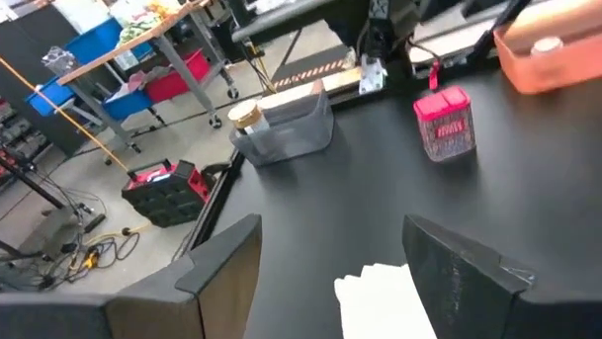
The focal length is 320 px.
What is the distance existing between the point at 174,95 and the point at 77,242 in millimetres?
1544

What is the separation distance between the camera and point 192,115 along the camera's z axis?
12.176 feet

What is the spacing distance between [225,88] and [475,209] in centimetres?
370.3

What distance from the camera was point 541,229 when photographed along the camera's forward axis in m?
0.33

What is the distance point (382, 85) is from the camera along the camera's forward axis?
2.122 feet

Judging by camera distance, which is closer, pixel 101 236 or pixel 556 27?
pixel 556 27

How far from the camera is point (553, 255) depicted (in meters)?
0.31

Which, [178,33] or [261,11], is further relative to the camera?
[178,33]

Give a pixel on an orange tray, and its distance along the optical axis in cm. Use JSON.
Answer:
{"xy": [559, 49], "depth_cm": 43.0}

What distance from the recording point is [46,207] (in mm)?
3293

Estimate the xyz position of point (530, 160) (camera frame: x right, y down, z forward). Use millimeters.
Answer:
(289, -11, 396)

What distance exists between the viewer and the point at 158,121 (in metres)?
3.97

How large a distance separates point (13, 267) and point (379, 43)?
3348 millimetres

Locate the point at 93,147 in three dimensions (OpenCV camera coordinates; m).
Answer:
(-2.921, -0.307, 4.506)

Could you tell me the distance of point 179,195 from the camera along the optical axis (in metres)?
2.02

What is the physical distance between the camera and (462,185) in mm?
414

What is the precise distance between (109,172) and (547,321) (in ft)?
13.58

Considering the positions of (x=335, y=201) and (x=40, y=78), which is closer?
(x=335, y=201)
